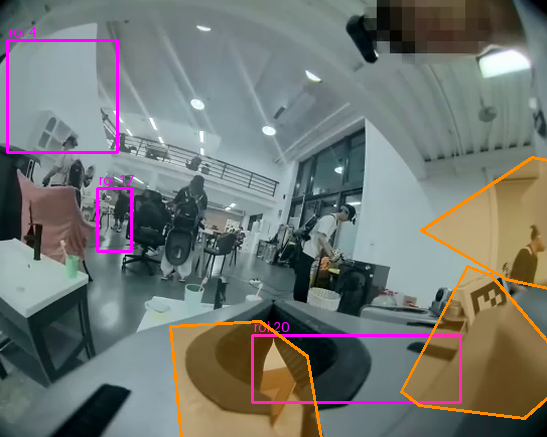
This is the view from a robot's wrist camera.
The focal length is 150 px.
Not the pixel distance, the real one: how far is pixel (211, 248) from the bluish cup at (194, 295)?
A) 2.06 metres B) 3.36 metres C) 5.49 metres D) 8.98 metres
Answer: A
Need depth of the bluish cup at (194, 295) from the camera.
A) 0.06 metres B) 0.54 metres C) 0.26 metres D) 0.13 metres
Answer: B
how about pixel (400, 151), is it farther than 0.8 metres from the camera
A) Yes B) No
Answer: A
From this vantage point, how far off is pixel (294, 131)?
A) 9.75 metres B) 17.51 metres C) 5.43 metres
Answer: C
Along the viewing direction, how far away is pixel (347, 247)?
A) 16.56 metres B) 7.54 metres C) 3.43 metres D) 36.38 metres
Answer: C
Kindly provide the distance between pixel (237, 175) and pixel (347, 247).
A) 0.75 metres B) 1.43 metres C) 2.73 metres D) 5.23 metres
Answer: D
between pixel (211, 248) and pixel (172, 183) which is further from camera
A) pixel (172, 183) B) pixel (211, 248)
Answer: A
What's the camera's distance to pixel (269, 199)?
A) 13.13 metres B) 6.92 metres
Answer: B
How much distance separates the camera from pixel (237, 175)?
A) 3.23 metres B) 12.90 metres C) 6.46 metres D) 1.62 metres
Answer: C
